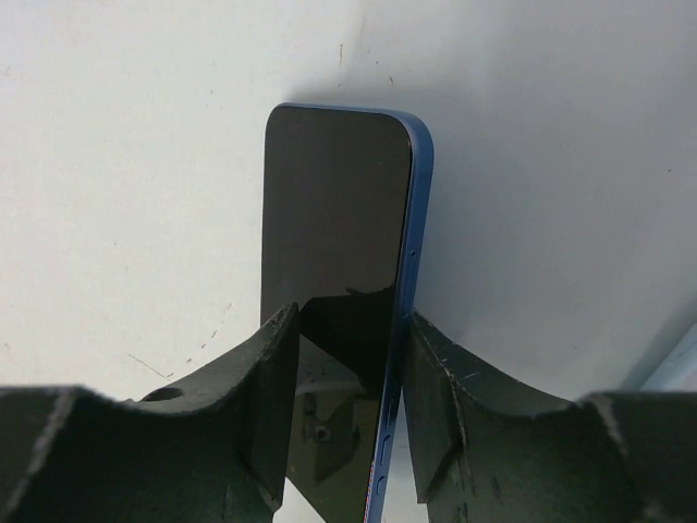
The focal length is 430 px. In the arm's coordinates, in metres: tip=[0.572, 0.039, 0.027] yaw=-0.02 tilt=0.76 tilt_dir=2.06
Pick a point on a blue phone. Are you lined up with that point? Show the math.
Blue phone: pixel (346, 171)
Spot straight below the gripper: (350, 312)
Error right in the picture ≈ 0.005 m
Error up in the picture ≈ 0.048 m
Picture right, in the arm's axes = (cos(yaw), sin(yaw)) = (cos(-0.02), sin(-0.02)) = (1.000, -0.020)
Picture up, in the arm's axes = (-sin(yaw), cos(yaw)) = (0.020, 1.000)
Move = error right * picture right + error up * picture up = 0.005 * (1.000, -0.020) + 0.048 * (0.020, 1.000) = (0.006, 0.048) m
Target = tip + move = (0.572, 0.039) + (0.006, 0.048) = (0.578, 0.087) m
Length of the move = sqrt(0.006^2 + 0.048^2) = 0.048 m
Lined up (within 0.02 m)? 0.048 >= 0.02, so no
